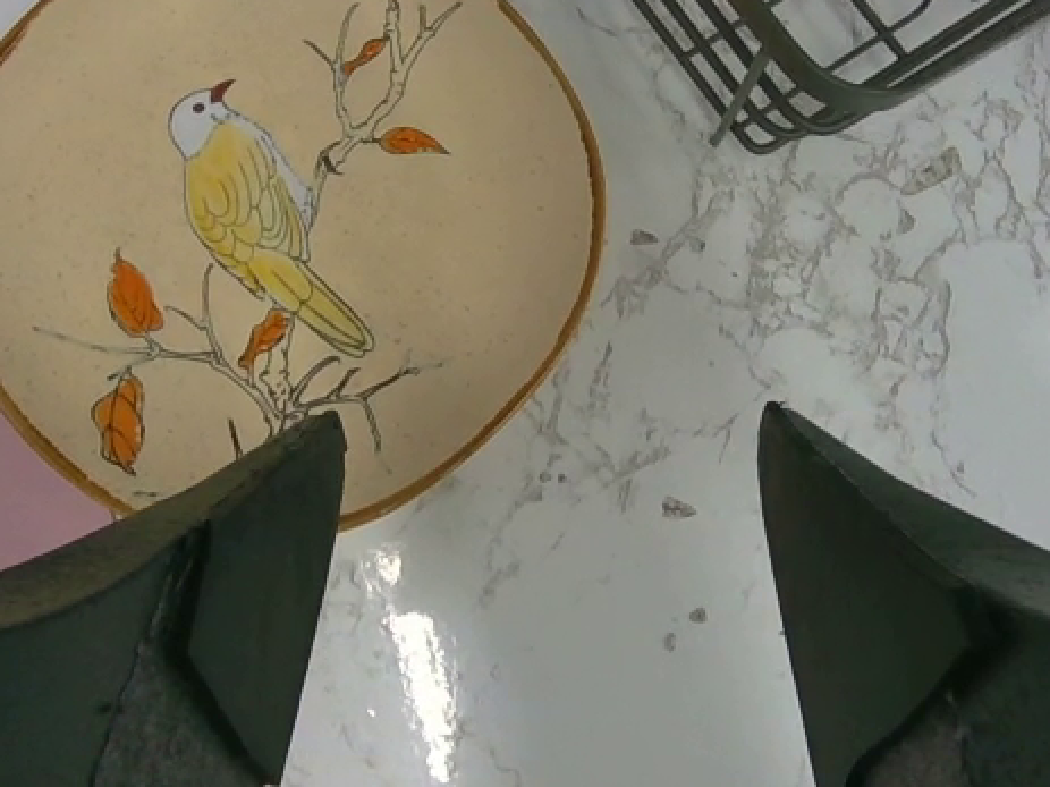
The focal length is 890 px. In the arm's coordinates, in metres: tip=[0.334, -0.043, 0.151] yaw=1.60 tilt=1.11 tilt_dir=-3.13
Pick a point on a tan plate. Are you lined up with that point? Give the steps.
Tan plate: pixel (268, 178)
Going straight down, the gripper lands at: (543, 481)
Error right in the image: about -0.088 m
Error up in the image: about 0.096 m
Image right, in the arm's axes = (cos(yaw), sin(yaw)) = (cos(1.60), sin(1.60)) = (-0.029, 1.000)
Image up, in the arm's axes = (-sin(yaw), cos(yaw)) = (-1.000, -0.029)
Move = error right * image right + error up * image up = -0.088 * (-0.029, 1.000) + 0.096 * (-1.000, -0.029) = (-0.093, -0.091) m
New position = tip + move = (0.334, -0.043) + (-0.093, -0.091) = (0.241, -0.134) m
Distance to move = sqrt((-0.093)^2 + (-0.091)^2) = 0.130 m
Lined up (within 0.02 m)? 0.130 >= 0.02, so no
